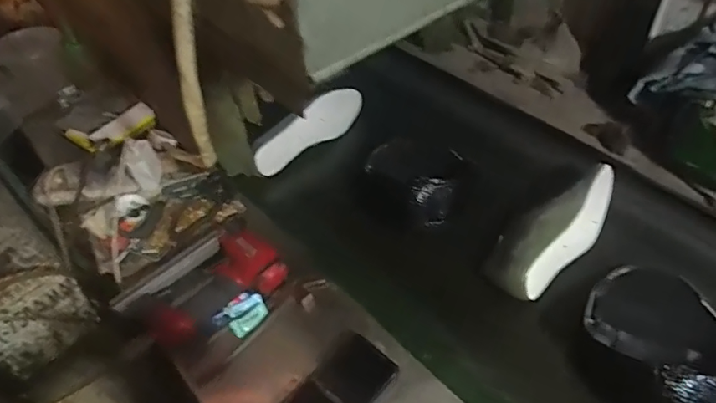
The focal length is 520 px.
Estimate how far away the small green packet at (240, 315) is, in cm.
65.9
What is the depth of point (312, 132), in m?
0.908
